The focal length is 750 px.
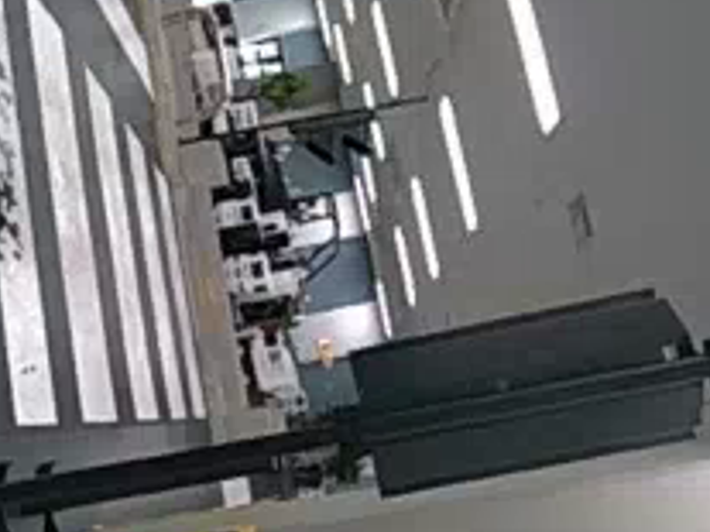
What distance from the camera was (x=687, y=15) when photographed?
3.136m

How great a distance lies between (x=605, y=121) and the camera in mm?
4004

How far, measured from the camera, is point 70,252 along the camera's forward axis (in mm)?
3430

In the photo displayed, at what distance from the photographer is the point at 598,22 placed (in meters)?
3.893

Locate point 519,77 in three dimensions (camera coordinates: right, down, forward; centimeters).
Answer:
(102.4, -120.8, 513.6)

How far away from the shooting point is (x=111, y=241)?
421.8cm

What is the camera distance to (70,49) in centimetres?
419.2

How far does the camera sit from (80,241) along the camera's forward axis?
363.8 cm

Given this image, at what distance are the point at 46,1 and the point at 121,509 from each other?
2690 millimetres

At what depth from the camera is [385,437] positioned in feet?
5.268

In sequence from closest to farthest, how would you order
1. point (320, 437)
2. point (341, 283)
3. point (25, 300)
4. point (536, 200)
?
point (320, 437) → point (25, 300) → point (536, 200) → point (341, 283)

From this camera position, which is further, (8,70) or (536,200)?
(536,200)

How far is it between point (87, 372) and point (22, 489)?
184.2cm

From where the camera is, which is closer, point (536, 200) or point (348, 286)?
point (536, 200)

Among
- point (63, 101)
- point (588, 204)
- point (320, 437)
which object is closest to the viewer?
point (320, 437)

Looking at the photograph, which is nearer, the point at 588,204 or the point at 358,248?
the point at 588,204

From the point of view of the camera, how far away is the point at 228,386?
7.105 m

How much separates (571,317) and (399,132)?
6370 mm

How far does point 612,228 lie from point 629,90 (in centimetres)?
76.5

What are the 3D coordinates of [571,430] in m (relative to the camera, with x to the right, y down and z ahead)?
(0.457, 0.360, 1.701)

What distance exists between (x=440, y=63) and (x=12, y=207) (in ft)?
15.989

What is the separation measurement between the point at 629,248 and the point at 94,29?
360.3 centimetres

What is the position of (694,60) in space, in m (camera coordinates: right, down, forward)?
(1.261, -0.775, 3.141)
